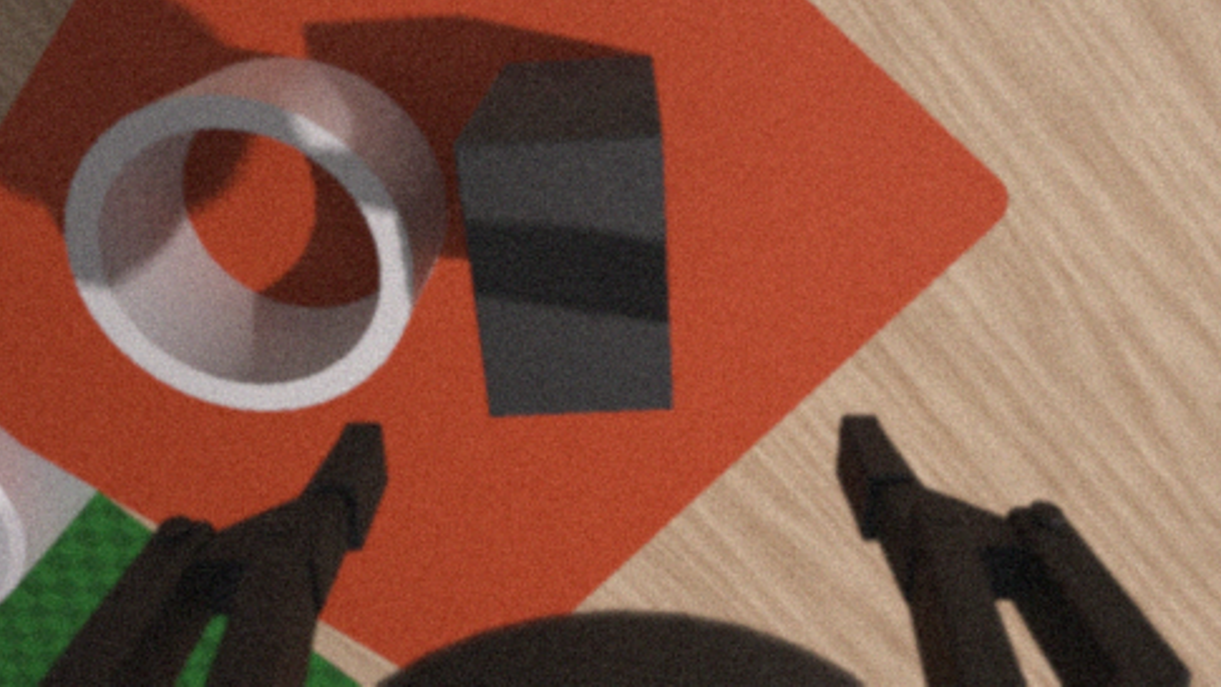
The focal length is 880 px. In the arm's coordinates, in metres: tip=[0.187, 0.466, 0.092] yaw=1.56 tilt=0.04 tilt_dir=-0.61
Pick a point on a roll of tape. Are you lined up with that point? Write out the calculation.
Roll of tape: pixel (192, 295)
Going straight down, the gripper lands at: (615, 318)
Offset right in the image ~ -0.132 m
Offset up in the image ~ -0.026 m, after correcting for the viewing angle (in raw pixels, the point is above the landing spot)
Image right, in the arm's axes = (cos(yaw), sin(yaw)) = (cos(1.56), sin(1.56)) = (0.011, 1.000)
Image up, in the arm's axes = (-sin(yaw), cos(yaw)) = (-1.000, 0.011)
Move = offset right * image right + offset up * image up = -0.132 * (0.011, 1.000) + (-0.026) * (-1.000, 0.011) = (0.025, -0.132) m
Target = tip + move = (0.187, 0.466) + (0.025, -0.132) = (0.212, 0.334) m
Distance to move = sqrt(0.025**2 + (-0.132)**2) = 0.134 m
Lined up (within 0.02 m)? 0.134 >= 0.02, so no
